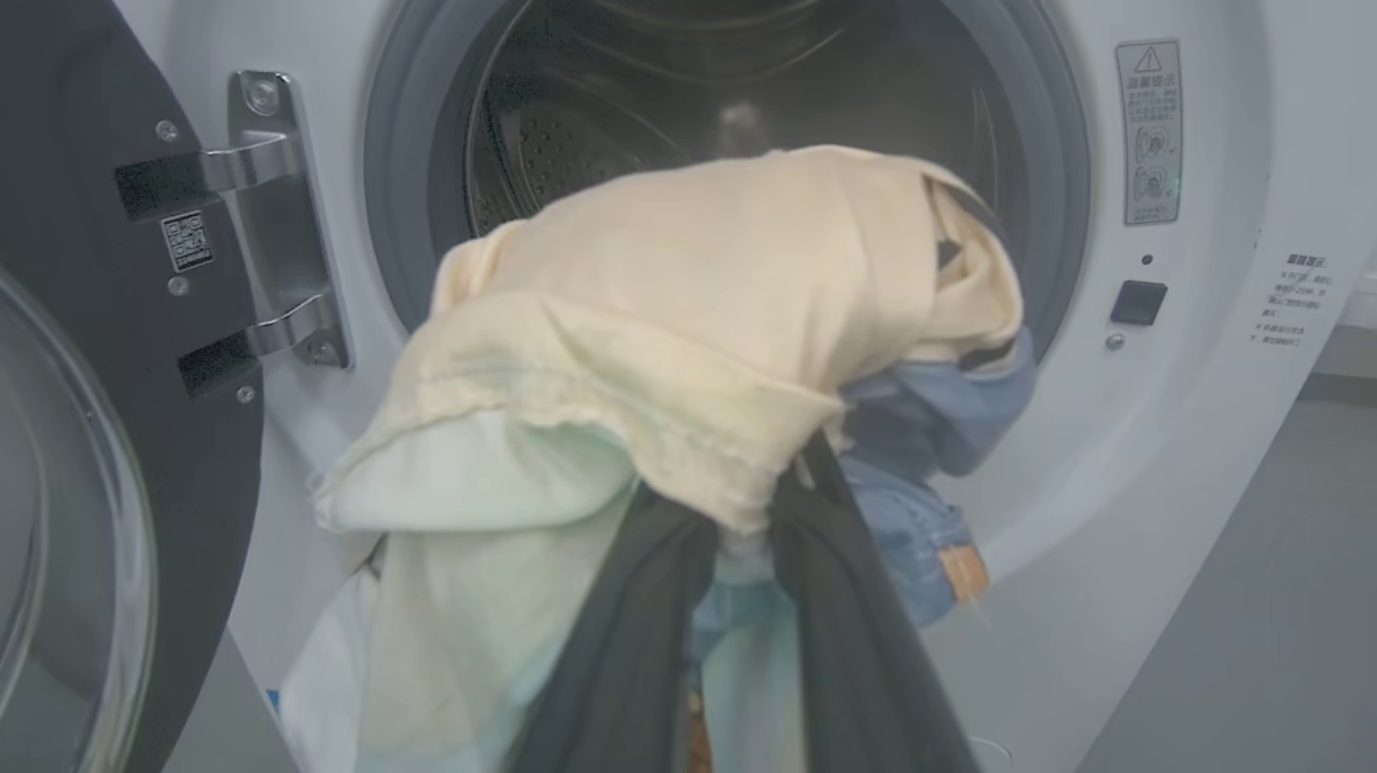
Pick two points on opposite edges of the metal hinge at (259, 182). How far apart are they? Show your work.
Actual size: about 11.3 cm
Edges: (237, 72), (293, 352)
Size in the image = sqrt((293 - 237)^2 + (352 - 72)^2) = 286 px
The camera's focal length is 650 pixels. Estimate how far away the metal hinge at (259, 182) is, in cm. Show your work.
Depth = focal length * actual size / size in the image = 650 * 11.3 / 286 = 25.7 cm
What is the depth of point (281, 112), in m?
0.246
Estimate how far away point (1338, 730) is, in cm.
57.4
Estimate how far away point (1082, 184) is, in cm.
27.2
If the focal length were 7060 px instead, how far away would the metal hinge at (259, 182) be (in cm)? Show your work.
Depth = focal length * actual size / size in the image = 7060 * 11.3 / 286 = 278.9 cm
